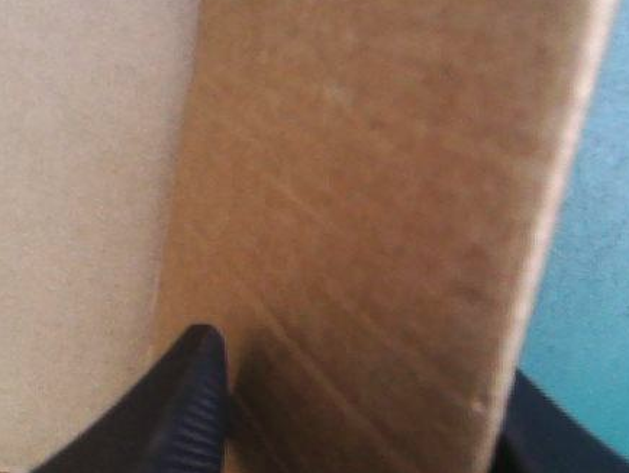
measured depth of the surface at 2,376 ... 19.4 cm
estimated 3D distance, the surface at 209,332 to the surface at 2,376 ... 10.4 cm
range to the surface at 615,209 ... 18.1 cm
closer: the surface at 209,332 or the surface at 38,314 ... the surface at 209,332
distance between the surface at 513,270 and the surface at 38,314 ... 14.8 cm
